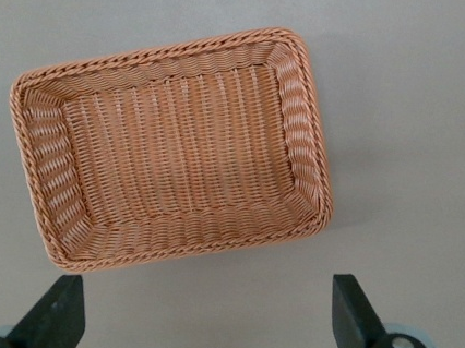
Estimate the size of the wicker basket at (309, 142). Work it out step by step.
Real size ≈ 34.5 cm
Edge pixels: (26, 178), (321, 125)
Size in pixels = √((321 - 26)² + (178 - 125)²) = 300 px
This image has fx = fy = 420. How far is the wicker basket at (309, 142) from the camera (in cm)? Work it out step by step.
Depth = focal length × real size / size in pixels = 420 × 34.5 / 300 = 48.3 cm
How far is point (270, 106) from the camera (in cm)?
53.7
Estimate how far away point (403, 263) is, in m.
0.559
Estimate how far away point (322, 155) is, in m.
0.480
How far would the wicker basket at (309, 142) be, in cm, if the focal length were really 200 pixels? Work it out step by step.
Depth = focal length × real size / size in pixels = 200 × 34.5 / 300 = 23.0 cm
